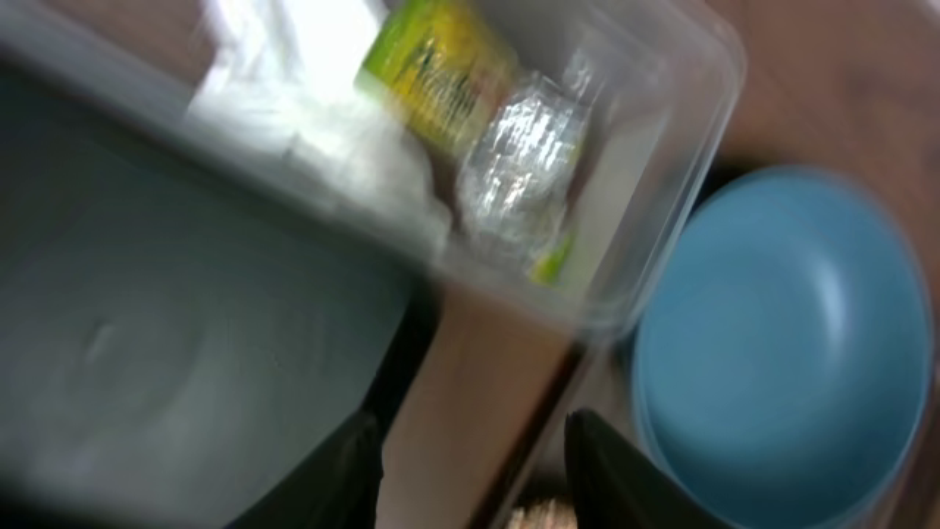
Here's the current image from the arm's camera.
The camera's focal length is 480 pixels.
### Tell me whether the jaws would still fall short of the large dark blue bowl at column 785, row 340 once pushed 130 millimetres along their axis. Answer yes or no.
yes

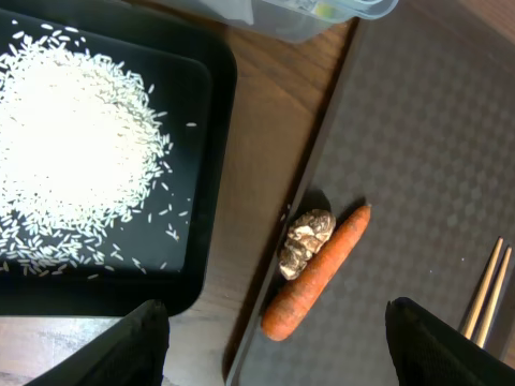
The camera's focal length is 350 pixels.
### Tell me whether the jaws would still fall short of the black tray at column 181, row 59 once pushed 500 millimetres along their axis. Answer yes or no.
no

